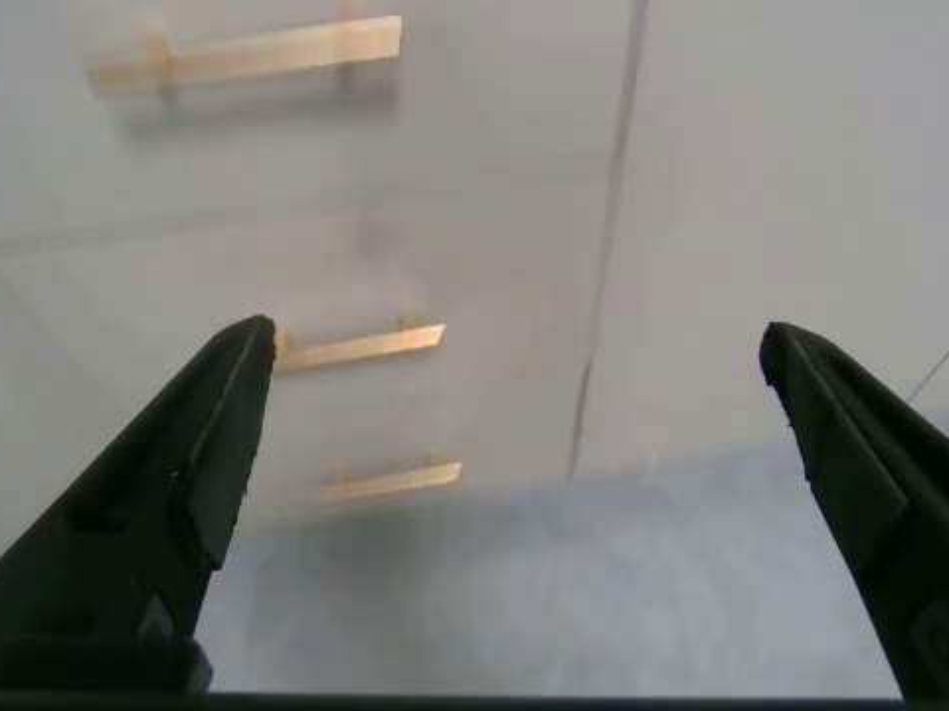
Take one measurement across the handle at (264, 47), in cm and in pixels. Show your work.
Real span ≈ 16.4 cm
Edge pixels: (90, 67), (401, 33)
Apparent span = sqrt((401 - 90)^2 + (67 - 33)^2) = 313 px
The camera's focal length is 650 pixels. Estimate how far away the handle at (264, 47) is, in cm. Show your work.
Depth = focal length * real span / apparent span = 650 * 16.4 / 313 = 34.1 cm
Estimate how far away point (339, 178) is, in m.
0.42
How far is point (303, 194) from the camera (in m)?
0.43
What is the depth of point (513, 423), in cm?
72.0
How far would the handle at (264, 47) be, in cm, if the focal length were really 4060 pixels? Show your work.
Depth = focal length * real span / apparent span = 4060 * 16.4 / 313 = 212.7 cm
